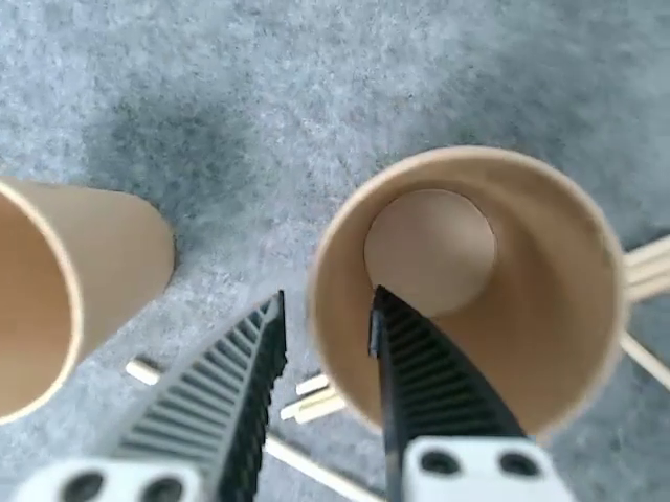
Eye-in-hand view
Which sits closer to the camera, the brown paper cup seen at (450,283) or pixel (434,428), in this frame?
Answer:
pixel (434,428)
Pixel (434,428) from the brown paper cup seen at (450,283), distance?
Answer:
11.7 cm
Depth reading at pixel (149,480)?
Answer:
7.0 cm
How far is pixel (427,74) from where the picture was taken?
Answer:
18.5 cm
